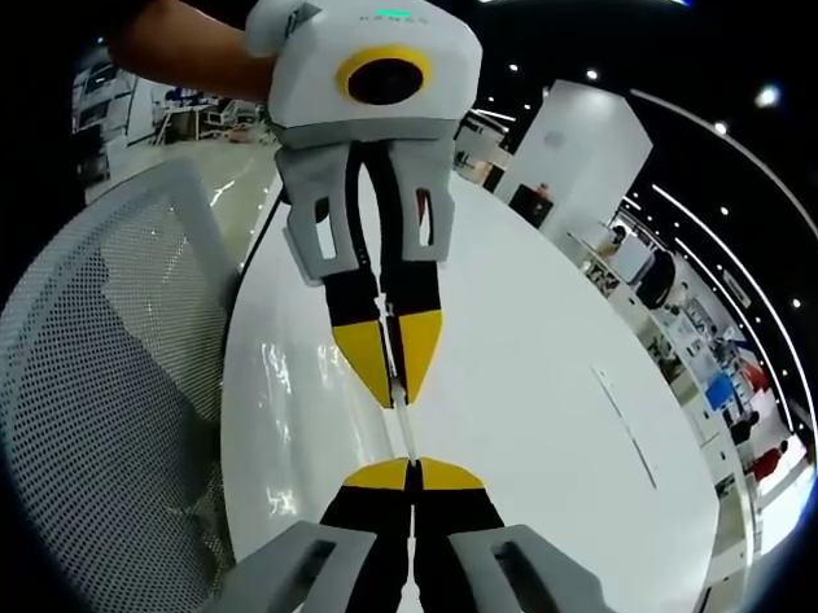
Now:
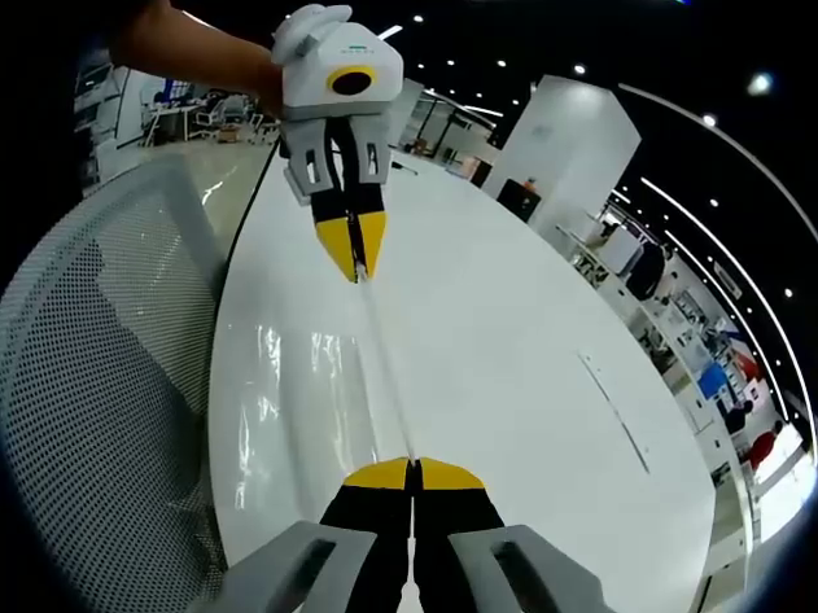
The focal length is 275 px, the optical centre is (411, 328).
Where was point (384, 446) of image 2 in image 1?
hidden
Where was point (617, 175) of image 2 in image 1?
[629, 182]
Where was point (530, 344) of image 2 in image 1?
[541, 356]
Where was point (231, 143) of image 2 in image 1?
[242, 143]
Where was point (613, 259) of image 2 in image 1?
[624, 268]
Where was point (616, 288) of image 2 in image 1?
[626, 296]
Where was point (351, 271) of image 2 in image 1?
moved
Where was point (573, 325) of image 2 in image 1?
[584, 337]
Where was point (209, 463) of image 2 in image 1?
[219, 474]
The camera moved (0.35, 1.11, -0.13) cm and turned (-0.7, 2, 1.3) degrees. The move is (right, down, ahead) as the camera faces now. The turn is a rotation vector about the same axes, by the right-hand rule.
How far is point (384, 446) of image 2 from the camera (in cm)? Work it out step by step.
In image 1: hidden, so can't triangulate
Depth by eye ≈ 21.3 cm
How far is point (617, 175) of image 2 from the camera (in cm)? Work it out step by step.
In image 1: (629, 182)
Lens distortion: too large to triangulate
Depth by eye ≈ 210.0 cm
